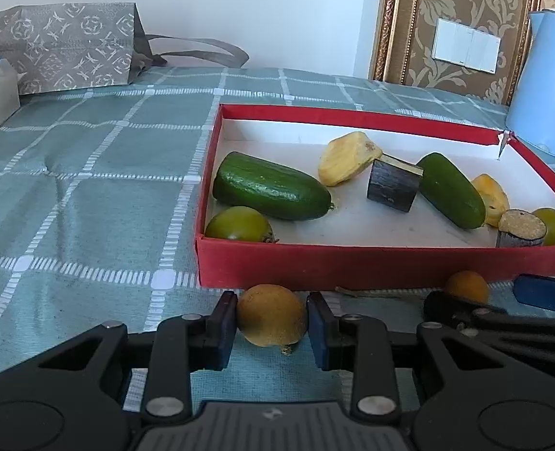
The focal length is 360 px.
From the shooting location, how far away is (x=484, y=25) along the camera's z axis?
598 mm

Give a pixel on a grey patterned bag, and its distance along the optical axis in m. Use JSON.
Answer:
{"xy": [59, 43], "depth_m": 0.379}

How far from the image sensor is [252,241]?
0.162 metres

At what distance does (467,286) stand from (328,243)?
8.7 cm

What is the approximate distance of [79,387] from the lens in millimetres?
60

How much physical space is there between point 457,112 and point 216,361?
1.833 ft

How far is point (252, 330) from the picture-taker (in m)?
0.139

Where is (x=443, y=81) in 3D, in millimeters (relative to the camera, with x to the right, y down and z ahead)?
(360, -307, 674)

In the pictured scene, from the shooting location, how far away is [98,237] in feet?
0.662

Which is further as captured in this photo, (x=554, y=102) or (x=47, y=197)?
(x=554, y=102)

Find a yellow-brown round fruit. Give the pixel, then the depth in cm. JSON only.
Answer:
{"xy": [272, 315], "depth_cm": 13.7}

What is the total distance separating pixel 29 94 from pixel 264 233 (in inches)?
18.65

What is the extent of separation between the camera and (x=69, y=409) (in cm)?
5.3

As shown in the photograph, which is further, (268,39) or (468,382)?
(268,39)

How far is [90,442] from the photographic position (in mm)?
47

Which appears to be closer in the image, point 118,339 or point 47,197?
point 118,339

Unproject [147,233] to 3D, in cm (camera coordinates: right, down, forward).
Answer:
(-7.9, 0.5, 21.0)

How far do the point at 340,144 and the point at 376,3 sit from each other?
0.529 metres

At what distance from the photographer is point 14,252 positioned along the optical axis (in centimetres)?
18.0
